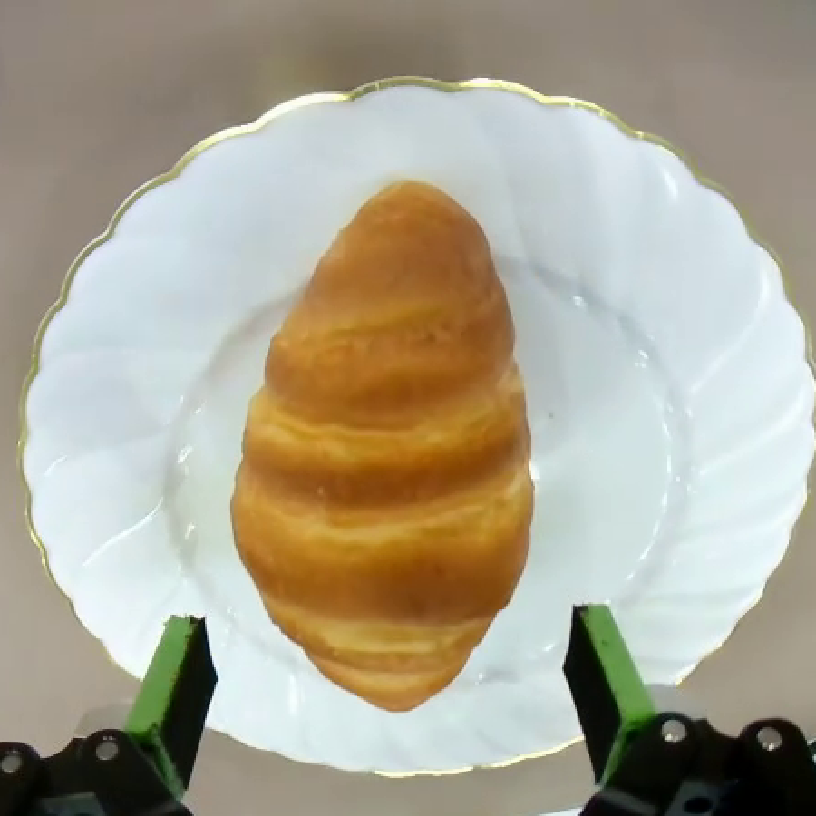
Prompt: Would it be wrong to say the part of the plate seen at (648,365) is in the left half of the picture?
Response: yes

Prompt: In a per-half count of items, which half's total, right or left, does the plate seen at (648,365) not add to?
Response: left

